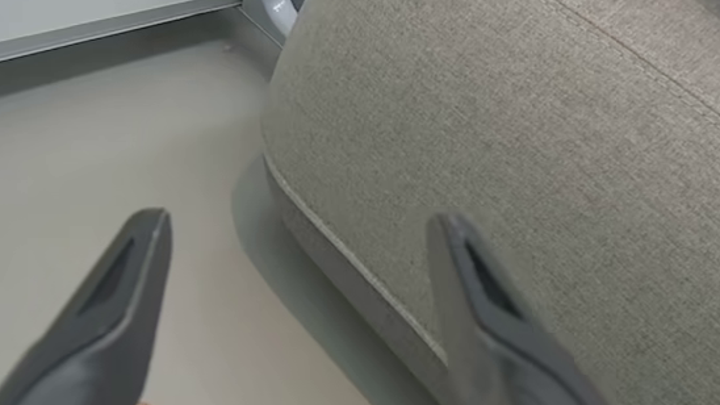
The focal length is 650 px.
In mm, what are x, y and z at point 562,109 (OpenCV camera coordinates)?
(99, -45, 327)

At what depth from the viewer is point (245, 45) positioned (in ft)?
2.462

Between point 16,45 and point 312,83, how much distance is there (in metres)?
0.291

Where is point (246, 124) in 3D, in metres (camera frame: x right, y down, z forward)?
(-0.118, -0.082, 0.665)

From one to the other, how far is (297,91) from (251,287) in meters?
0.187

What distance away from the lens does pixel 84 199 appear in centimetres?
52.9

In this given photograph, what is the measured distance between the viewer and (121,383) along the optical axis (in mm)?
82

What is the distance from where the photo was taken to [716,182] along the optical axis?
0.303 meters

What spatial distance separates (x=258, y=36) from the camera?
0.770 meters

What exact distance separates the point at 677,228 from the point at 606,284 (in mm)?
43

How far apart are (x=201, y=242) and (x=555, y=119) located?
32.7 centimetres

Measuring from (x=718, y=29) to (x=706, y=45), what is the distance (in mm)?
14

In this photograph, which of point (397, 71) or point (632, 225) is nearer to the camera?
point (632, 225)

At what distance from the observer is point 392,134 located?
385mm

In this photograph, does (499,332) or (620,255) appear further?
(620,255)

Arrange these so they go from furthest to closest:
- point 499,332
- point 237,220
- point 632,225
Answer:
1. point 237,220
2. point 632,225
3. point 499,332

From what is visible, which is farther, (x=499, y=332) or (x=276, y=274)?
(x=276, y=274)

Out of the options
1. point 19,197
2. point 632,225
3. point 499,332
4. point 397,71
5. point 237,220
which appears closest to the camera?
point 499,332

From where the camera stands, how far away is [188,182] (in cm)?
58.5

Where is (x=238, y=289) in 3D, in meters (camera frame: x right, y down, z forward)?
(-0.101, 0.074, 0.532)

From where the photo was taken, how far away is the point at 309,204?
18.05 inches

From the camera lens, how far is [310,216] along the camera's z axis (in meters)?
0.461

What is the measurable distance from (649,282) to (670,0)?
140 millimetres
